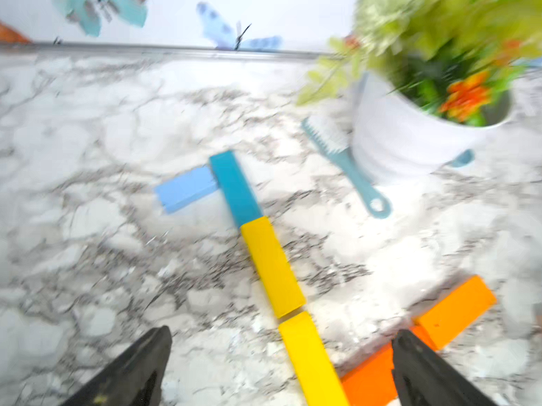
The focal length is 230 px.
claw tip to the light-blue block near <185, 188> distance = 19.5 centimeters
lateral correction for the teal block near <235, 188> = left
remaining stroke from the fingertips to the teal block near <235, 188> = 17.4 centimeters
